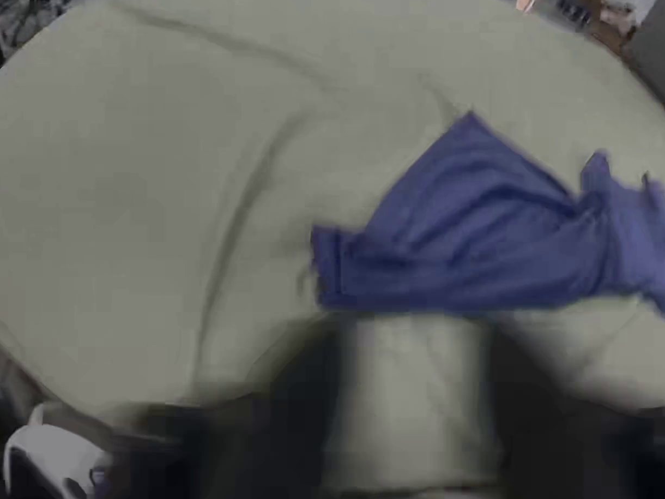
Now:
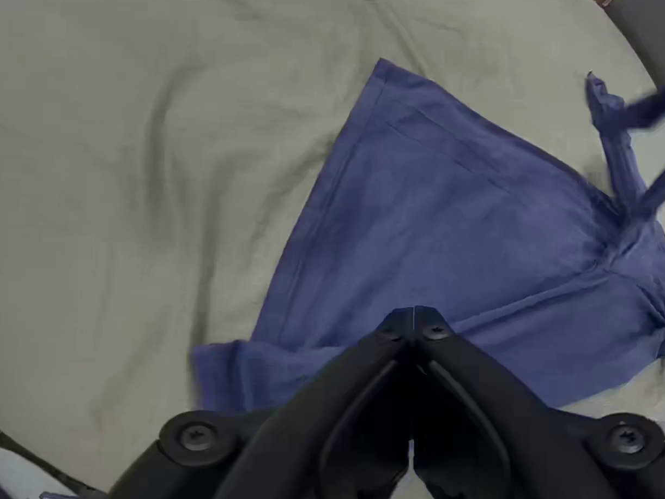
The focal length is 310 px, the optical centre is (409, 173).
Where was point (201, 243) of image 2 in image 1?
[311, 250]
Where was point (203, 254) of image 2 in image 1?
[312, 257]
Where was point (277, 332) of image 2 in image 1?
[368, 313]
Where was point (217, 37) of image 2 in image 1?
[306, 104]
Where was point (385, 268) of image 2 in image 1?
[444, 271]
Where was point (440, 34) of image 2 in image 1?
[473, 102]
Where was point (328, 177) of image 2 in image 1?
[401, 208]
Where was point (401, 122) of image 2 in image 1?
[450, 170]
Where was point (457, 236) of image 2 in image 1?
[495, 252]
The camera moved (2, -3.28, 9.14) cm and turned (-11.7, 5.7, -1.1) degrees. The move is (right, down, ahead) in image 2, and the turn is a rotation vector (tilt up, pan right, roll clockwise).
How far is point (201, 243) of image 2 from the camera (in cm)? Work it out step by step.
In image 1: (311, 250)
Lens distortion: too large to triangulate
Depth by eye ~ 17.0 cm
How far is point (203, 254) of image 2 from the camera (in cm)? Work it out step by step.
In image 1: (312, 257)
Lens distortion: too large to triangulate
Depth by eye ~ 16.7 cm
